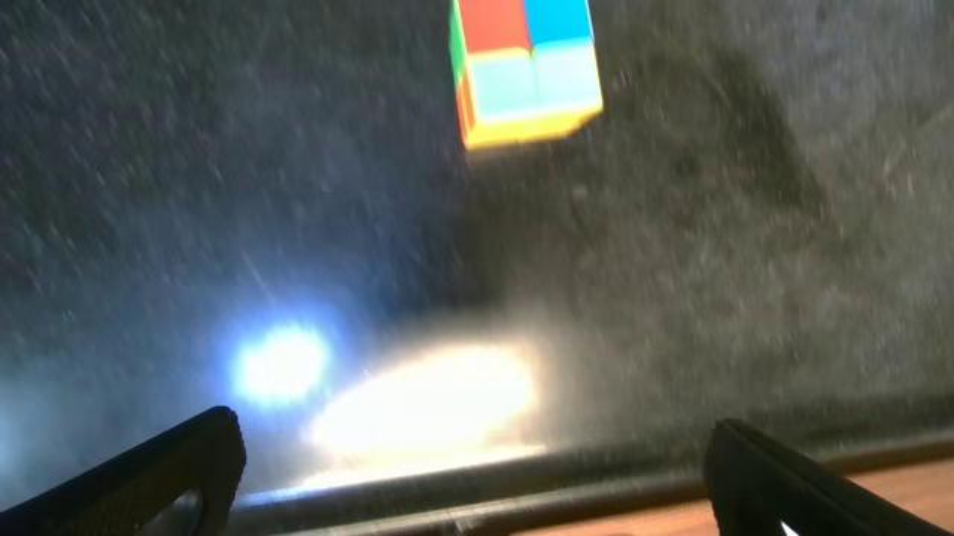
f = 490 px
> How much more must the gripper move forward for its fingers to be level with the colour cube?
approximately 0.127 metres
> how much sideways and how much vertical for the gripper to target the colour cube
0.015 metres right and 0.065 metres up
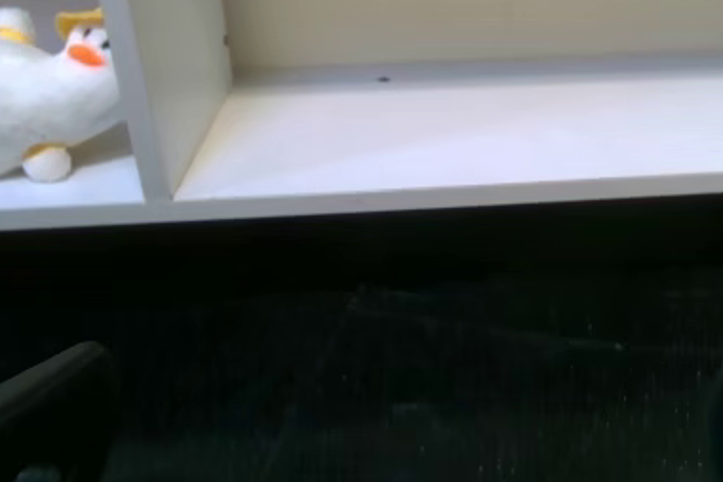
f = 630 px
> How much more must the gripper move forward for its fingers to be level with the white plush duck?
approximately 0.203 metres
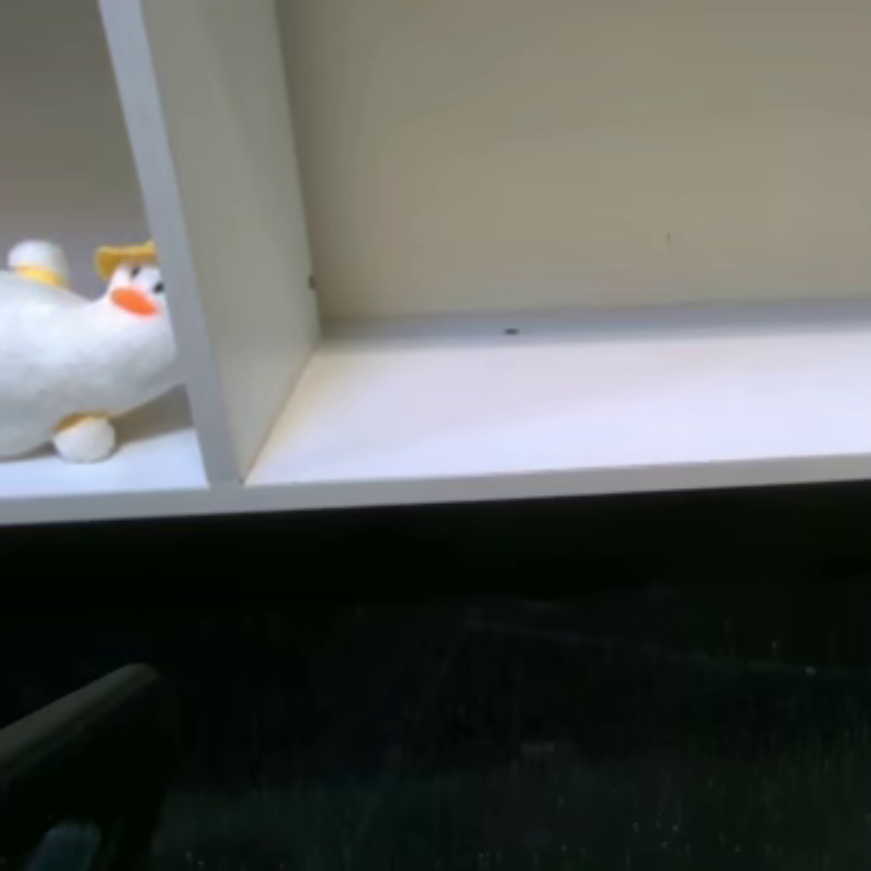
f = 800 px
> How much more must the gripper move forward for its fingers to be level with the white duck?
approximately 0.203 metres
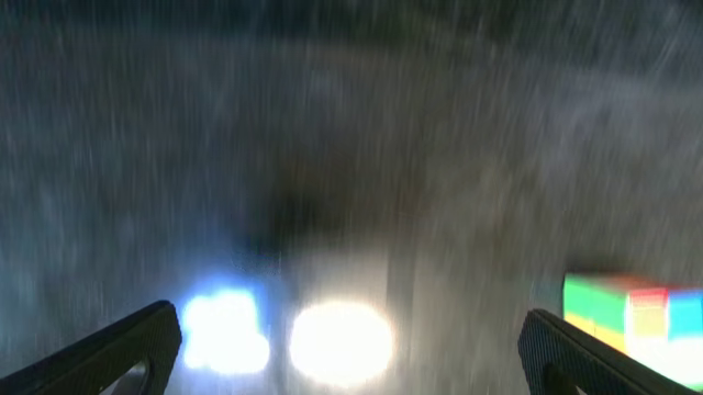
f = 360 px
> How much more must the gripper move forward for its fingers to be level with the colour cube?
approximately 0.076 metres
